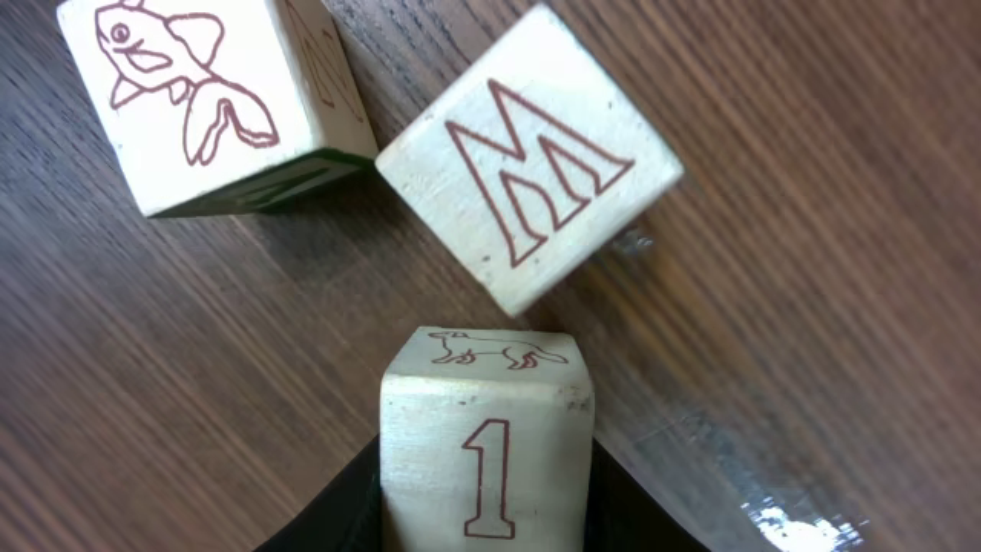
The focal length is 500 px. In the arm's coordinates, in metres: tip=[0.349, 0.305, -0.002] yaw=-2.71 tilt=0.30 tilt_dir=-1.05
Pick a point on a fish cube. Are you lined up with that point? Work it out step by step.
Fish cube: at (201, 100)
Going straight down, the gripper lands at: (484, 456)
Gap right in the picture ≈ -0.038 m
Gap up in the picture ≈ 0.061 m
Picture right, in the arm's axes = (cos(yaw), sin(yaw)) = (cos(-2.71), sin(-2.71)) = (-0.908, -0.418)
Picture up, in the arm's axes = (-sin(yaw), cos(yaw)) = (0.418, -0.908)
Move = gap right × picture right + gap up × picture up = -0.038 × (-0.908, -0.418) + 0.061 × (0.418, -0.908) = (0.060, -0.040) m
New position = tip + move = (0.349, 0.305) + (0.060, -0.040) = (0.409, 0.265) m
Distance to move = √(0.060² + (-0.040)²) = 0.072 m
Lined up (within 0.02 m)? 0.072 ≥ 0.02, so no
